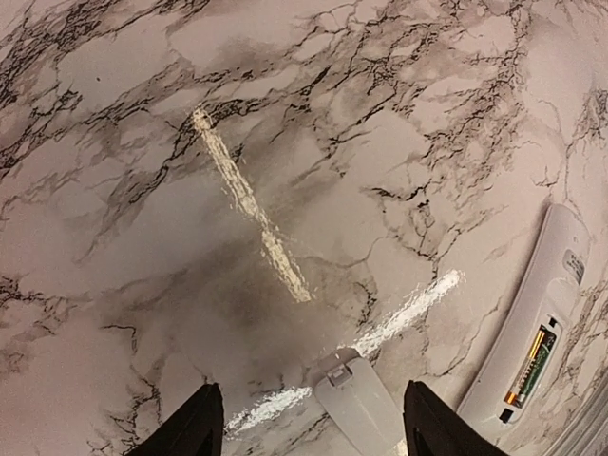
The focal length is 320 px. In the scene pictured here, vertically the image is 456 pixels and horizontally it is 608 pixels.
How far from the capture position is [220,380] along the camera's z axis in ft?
0.397

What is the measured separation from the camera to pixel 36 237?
4.11 inches

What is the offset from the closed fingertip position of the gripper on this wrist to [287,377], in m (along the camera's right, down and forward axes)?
(-0.011, 0.007, 0.034)

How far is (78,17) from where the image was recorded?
106mm

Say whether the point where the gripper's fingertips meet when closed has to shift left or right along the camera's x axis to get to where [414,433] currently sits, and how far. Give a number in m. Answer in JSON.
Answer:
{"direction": "right", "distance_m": 0.030}

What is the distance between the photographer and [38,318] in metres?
0.104

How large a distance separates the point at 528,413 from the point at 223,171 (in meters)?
0.238

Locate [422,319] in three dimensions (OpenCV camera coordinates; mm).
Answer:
(52, 40, 140)

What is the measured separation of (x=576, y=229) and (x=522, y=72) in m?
0.107

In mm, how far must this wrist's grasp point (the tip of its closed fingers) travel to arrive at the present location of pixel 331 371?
39

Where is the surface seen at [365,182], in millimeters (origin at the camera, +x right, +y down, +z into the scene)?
(24, -22, 135)

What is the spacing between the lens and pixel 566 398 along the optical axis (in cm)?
17.0

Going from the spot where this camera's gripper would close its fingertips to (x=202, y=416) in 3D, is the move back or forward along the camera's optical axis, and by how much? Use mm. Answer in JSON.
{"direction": "back", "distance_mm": 17}

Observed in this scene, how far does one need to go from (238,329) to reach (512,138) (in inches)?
6.97

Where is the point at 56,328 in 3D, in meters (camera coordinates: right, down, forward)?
(-0.110, 0.041, 0.106)

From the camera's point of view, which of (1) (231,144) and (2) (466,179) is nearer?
(1) (231,144)

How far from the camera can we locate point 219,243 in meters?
0.122

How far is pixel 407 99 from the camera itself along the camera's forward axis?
141 millimetres

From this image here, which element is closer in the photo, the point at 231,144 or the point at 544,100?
the point at 231,144

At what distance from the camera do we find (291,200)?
128 mm

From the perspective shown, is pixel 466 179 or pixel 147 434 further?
pixel 466 179

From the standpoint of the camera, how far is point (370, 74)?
0.449ft

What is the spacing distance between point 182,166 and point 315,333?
0.087 m

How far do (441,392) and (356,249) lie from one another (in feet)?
0.294

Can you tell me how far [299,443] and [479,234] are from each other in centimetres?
13.4
